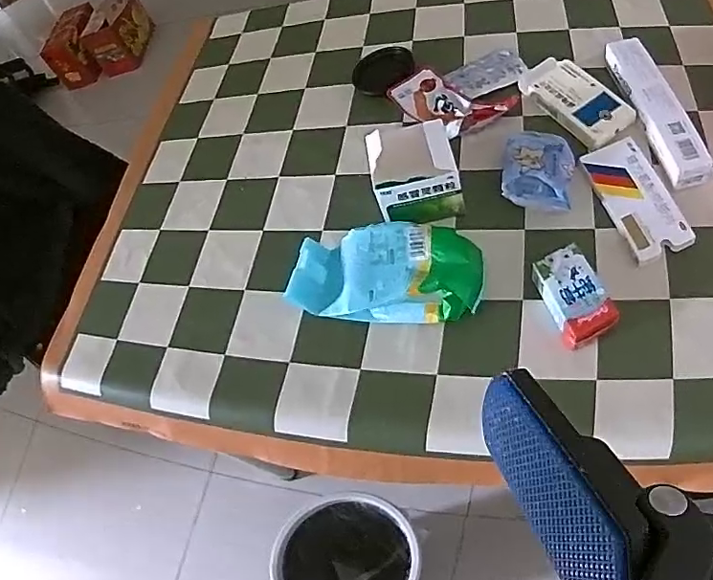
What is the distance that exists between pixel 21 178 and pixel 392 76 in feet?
2.715

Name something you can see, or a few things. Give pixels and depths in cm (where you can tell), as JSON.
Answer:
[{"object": "green-and-white checked table", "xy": [472, 412]}, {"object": "black lid", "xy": [385, 69], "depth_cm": 74.8}, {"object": "crumpled blue wrapper", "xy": [538, 169], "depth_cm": 59.6}, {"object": "small red-blue carton", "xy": [576, 296], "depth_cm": 51.3}, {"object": "blue-green plastic bag", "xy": [389, 286], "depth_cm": 57.3}, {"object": "round bin", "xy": [346, 564], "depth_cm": 109.9}]

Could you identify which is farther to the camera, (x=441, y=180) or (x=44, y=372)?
(x=44, y=372)

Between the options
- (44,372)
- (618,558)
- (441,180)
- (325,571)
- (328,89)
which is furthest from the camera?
(325,571)

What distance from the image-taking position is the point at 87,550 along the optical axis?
1282mm

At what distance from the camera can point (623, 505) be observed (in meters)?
0.085

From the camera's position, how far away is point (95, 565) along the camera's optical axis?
4.134 feet

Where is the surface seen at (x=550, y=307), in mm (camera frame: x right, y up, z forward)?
(183, -20, 535)

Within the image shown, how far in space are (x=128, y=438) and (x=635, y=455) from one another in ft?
4.211

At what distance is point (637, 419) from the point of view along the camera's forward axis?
0.476 m

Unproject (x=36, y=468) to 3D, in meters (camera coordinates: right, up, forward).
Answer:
(-0.860, -0.533, 1.430)

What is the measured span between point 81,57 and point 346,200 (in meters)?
2.031

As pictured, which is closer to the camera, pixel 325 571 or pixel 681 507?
pixel 681 507

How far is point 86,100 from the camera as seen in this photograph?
223.4cm

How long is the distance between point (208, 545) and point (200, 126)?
3.087 ft

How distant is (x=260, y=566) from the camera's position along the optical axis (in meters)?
1.193

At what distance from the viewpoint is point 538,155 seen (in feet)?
1.979

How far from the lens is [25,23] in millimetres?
2960
